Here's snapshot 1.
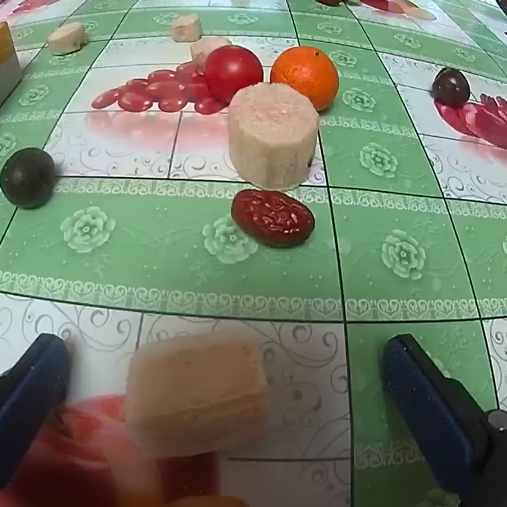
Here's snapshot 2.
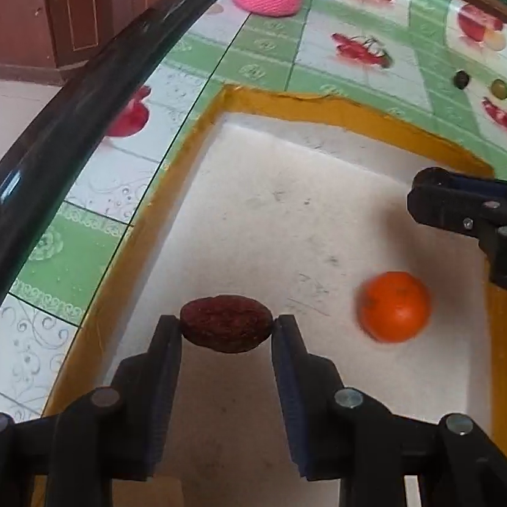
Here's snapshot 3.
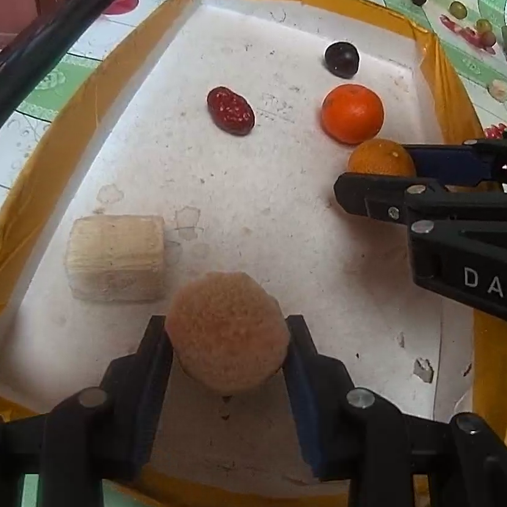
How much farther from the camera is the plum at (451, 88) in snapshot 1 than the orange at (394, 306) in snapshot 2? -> 3.1cm
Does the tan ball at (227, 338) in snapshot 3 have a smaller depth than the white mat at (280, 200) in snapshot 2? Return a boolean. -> True
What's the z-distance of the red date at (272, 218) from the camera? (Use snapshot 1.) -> Approximately 12.8cm
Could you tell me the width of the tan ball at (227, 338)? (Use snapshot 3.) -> Approximately 3.3cm
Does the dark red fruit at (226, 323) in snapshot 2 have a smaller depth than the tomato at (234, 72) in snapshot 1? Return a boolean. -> True
